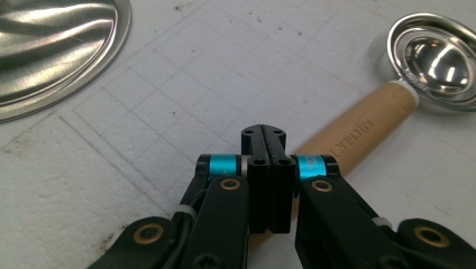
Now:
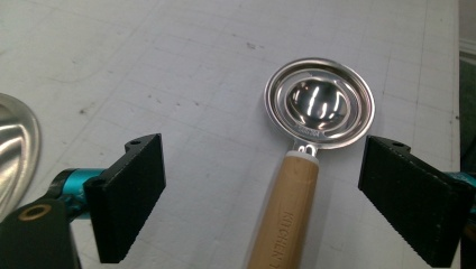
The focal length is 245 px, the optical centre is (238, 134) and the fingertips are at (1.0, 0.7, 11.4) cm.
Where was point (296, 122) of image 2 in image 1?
[409, 71]
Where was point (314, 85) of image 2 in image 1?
[443, 46]
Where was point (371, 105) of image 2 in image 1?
out of view
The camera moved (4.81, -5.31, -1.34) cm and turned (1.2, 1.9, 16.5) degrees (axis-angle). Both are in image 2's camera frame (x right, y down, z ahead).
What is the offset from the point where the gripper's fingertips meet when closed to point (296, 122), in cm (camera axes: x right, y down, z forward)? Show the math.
In image 1: (409, 71)
Lens distortion: small
Corrected for the turn = (409, 71) rotated by (-1.2, -1.9, -16.5) degrees = (373, 34)
Disparity in y = 34 − 122 = -88 px
Pixels from centre = 34 − 134 = -100 px
Depth = (focal length × move down − pixels from centre × move ahead) / disparity = (245 × (-5.31) − (-100) × (-1.34)) / (-88) = (-1300.95 − 134) / (-88) = -1434.95 / (-88) = 16.3 cm
Right of the camera = (x − centre x) × depth / focal length = (296 − 238) × 16.3 / 245 = 3.9 cm
Down from the camera = (y − centre y) × depth / focal length = (122 − 134) × 16.3 / 245 = -0.8 cm
From the fingertips = (right, down, depth) − fingertips = (3.9, -0.8, 16.3) − (1.0, 0.7, 11.4) = (2.9, -1.5, 4.9) cm
Between the fingers? no
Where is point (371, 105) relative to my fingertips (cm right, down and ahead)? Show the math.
In image 1: out of view, so can't triangulate
Depth ≈ 16.5 cm
Right of the camera = (x − centre x) × depth / focal length = (371 − 238) × 16.5 / 245 = 9.0 cm
Down from the camera = (y − centre y) × depth / focal length = (105 − 134) × 16.5 / 245 = -2.0 cm
From the fingertips = (right, down, depth) − fingertips = (9.0, -2.0, 16.5) − (1.0, 0.7, 11.4) = (8.0, -2.7, 5.1) cm
Between the fingers? no
